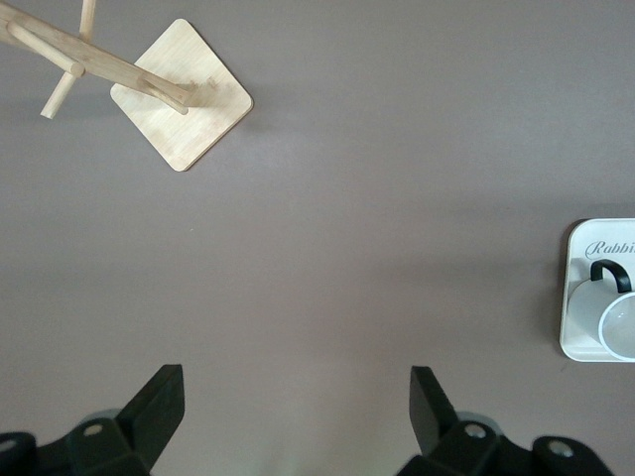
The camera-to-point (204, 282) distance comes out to 0.62 meters.
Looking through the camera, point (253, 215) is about 0.60 meters away.
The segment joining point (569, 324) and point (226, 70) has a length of 0.63 meters.
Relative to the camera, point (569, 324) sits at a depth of 0.58 meters.
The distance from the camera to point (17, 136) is 0.61 meters.
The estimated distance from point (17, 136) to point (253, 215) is 0.40 meters.
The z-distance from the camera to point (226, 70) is 0.55 meters.
